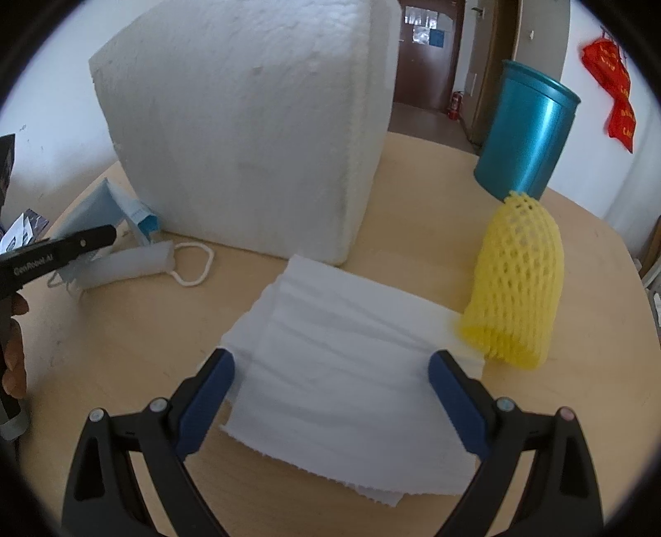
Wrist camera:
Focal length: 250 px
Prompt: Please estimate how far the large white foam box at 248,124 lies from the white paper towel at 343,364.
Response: The distance is about 0.115 meters.

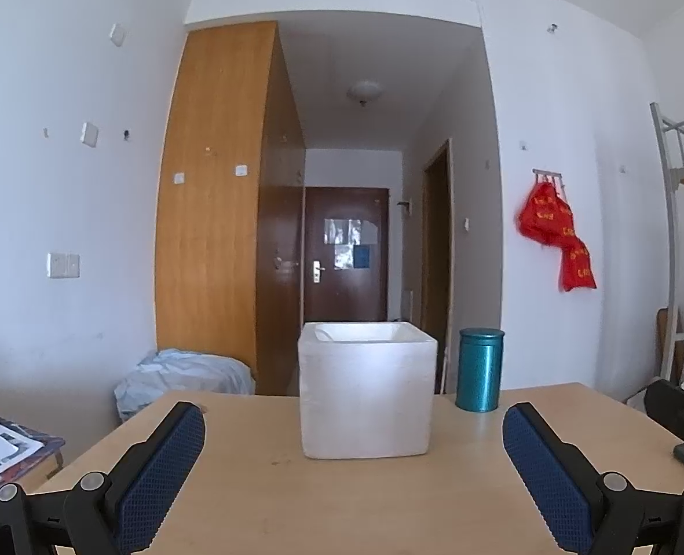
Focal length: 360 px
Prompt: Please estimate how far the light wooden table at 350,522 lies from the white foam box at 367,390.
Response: The distance is about 0.170 meters.

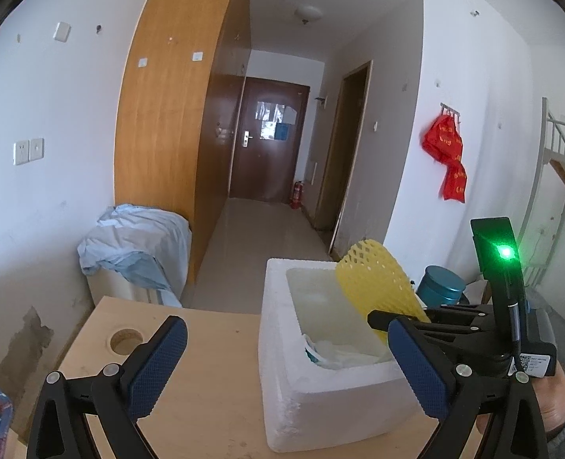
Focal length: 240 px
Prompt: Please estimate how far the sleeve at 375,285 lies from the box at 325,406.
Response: The distance is about 0.128 meters.

